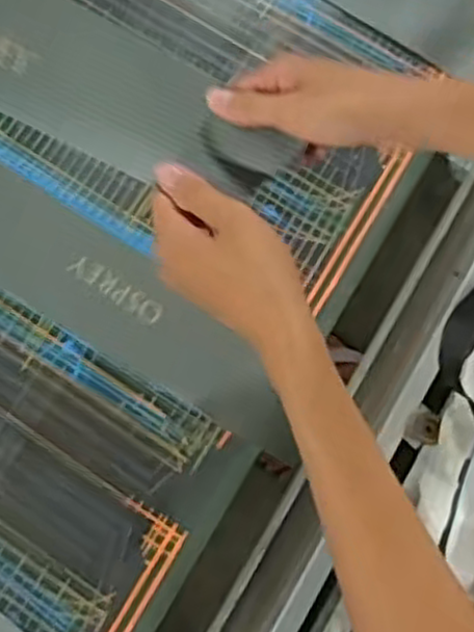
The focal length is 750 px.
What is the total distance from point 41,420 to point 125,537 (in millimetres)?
117

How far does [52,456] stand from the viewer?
0.658 metres

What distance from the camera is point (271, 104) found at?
45.2 centimetres

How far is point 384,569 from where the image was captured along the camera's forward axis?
0.397 meters

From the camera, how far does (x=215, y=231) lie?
1.451 feet

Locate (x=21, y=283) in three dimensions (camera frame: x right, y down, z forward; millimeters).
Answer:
(-188, -31, 655)

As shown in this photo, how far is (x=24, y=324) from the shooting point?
66.1 centimetres

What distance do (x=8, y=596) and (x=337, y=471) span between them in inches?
14.44

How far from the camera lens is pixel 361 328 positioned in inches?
55.01

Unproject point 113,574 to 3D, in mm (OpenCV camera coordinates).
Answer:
(-100, 199, 657)

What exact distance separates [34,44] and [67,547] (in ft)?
1.333

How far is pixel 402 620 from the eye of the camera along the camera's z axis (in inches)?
15.38

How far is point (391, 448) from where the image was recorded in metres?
0.659

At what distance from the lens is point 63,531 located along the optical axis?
65.8 centimetres

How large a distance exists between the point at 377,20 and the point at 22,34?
366 millimetres

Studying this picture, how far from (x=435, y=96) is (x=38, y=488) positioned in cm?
44.9

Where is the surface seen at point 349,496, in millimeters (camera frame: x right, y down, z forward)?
(55, 85, 405)
